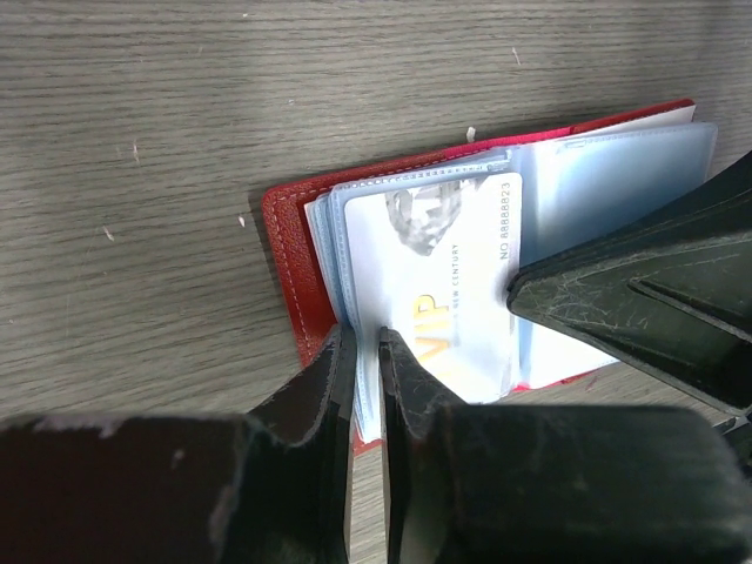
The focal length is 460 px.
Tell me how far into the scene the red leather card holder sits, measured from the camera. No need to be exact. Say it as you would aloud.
six inches
